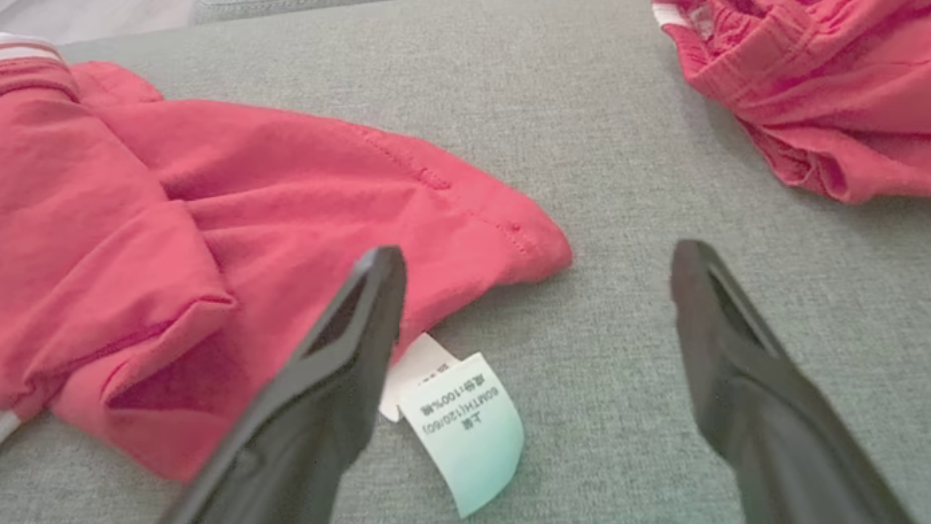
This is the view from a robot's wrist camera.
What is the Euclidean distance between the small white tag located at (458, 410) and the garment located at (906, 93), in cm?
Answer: 18.0 cm
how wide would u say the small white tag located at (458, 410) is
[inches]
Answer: 0.9 in
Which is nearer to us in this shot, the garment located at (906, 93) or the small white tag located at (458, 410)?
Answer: the small white tag
